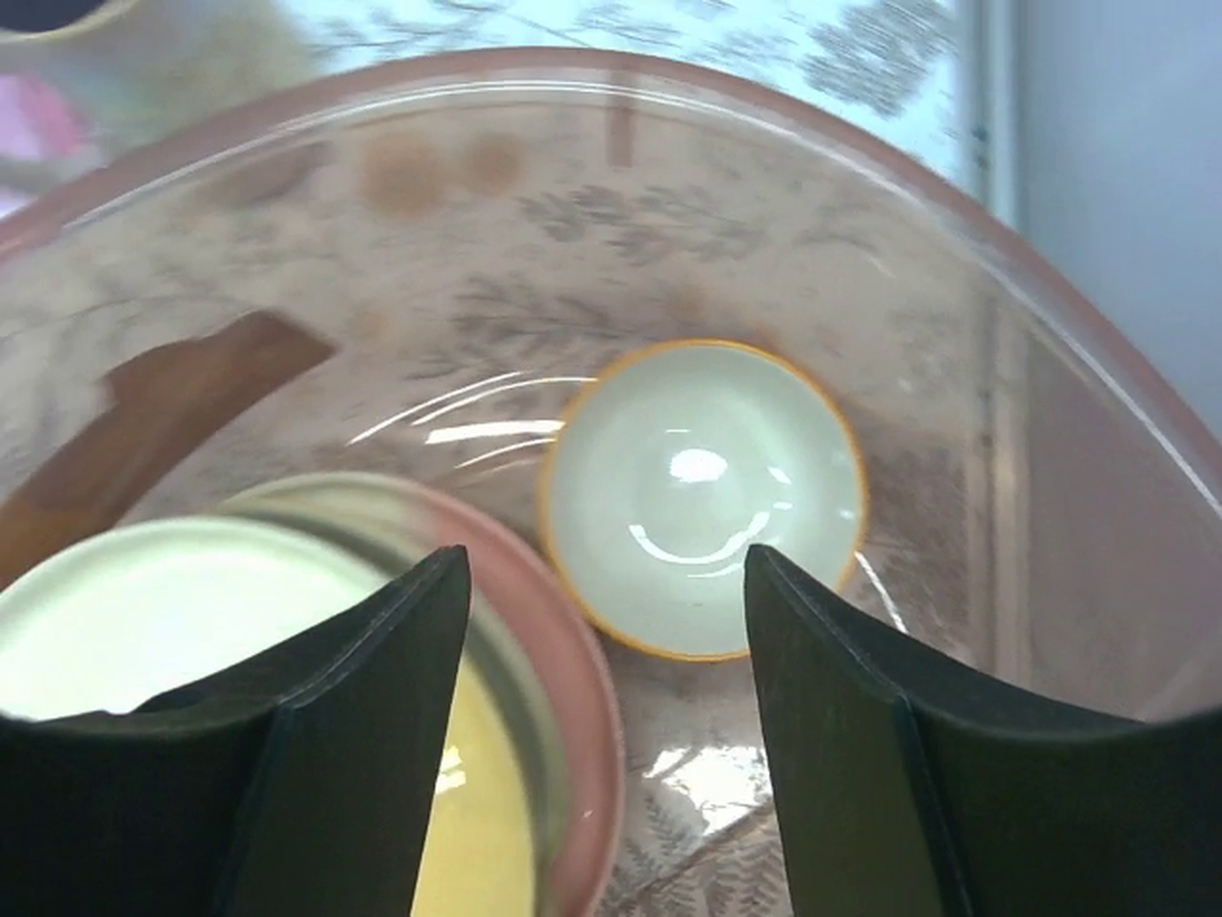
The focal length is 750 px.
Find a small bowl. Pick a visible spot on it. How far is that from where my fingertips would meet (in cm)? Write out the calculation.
Where the fingertips would meet: pixel (604, 563), depth ≈ 14.9 cm
Small bowl: pixel (701, 449), depth ≈ 28.9 cm
Forward = object depth - fingertip depth = 28.9 - 14.9 = 14.0 cm
Right of the fingertips ≈ 3.6 cm
Down from the fingertips ≈ -2.6 cm
Straight-line distance = sqrt(forward^2 + right^2 + down^2) = sqrt(14.0^2 + 3.6^2 + (-2.6)^2) = 14.7 cm
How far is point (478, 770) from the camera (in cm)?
22.0
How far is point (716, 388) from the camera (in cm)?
27.5
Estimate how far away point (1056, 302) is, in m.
0.161
